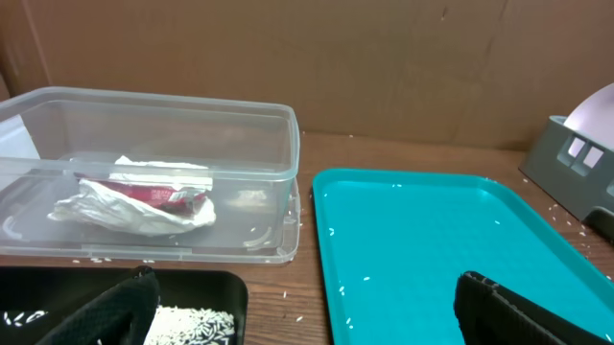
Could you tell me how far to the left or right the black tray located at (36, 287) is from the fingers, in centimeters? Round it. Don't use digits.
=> Twenty-one centimetres to the left
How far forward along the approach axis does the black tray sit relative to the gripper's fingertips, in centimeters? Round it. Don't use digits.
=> Ten centimetres
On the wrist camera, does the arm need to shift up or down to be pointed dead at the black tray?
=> Down
